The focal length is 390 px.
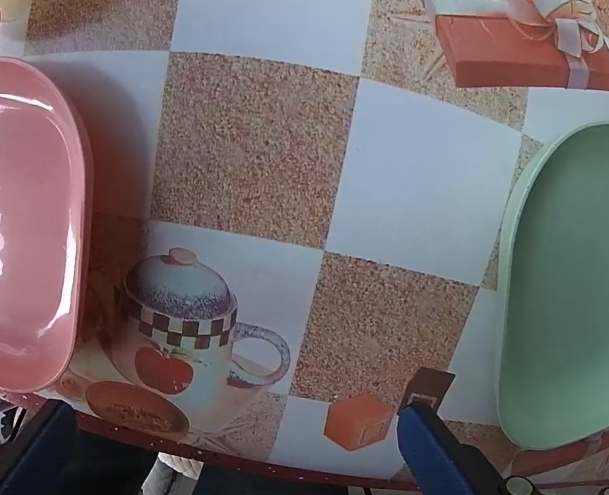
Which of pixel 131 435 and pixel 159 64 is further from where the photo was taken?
pixel 131 435

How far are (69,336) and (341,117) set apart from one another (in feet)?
0.48

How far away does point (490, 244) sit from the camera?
159 millimetres

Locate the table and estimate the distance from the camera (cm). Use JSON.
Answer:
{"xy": [251, 144], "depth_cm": 14.7}

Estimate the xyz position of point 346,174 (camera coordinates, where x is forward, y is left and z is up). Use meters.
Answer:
(0.151, -0.017, 0.028)

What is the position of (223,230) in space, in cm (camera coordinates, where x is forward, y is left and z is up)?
(15.6, 3.2, 0.7)

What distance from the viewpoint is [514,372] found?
165 millimetres

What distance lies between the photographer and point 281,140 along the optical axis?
14.7 cm

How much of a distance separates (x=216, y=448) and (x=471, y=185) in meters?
0.18

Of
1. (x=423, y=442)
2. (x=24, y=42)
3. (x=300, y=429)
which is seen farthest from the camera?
(x=300, y=429)

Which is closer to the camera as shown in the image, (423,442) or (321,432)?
(423,442)

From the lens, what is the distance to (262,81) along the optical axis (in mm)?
140

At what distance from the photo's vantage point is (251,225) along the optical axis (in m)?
0.16

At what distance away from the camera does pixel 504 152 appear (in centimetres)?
14.8

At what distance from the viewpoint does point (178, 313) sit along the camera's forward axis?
16.6cm

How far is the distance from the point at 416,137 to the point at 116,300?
0.15 m

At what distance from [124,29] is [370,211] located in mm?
125

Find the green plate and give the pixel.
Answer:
[605, 276]

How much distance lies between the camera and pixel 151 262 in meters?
0.16
